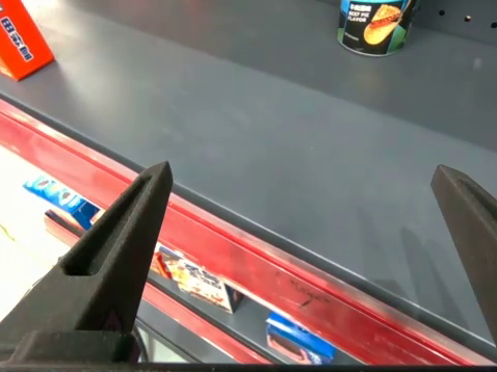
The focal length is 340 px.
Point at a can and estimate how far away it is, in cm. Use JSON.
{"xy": [375, 18], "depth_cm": 29.4}
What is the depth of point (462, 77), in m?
0.303
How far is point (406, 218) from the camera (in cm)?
20.7
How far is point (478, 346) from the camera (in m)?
0.170
